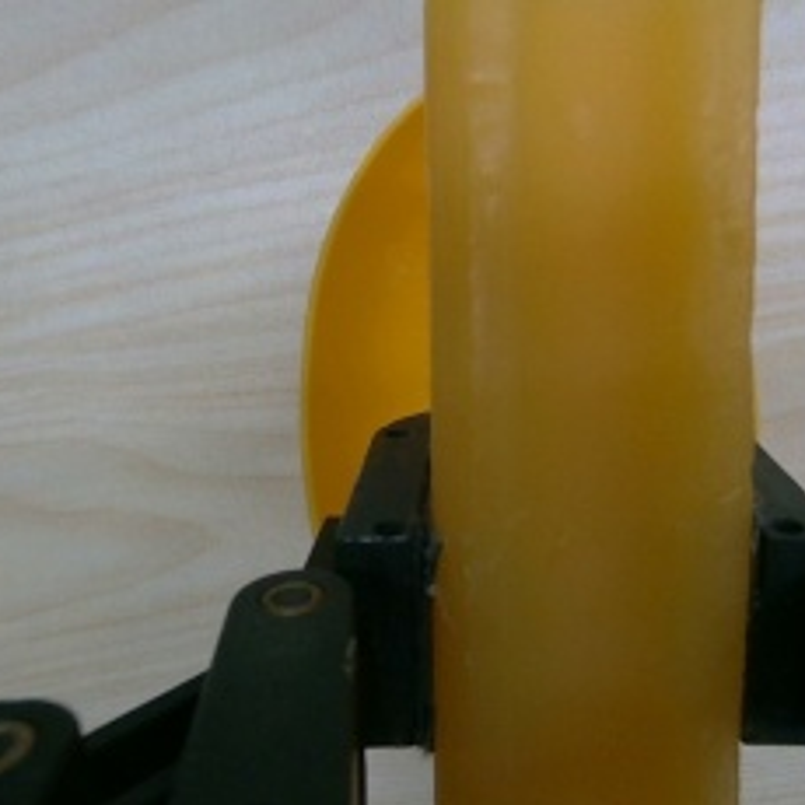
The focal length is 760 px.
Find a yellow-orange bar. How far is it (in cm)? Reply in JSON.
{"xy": [589, 92], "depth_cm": 6.5}
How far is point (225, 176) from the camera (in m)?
0.168
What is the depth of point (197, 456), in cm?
17.7
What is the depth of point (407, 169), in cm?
12.4
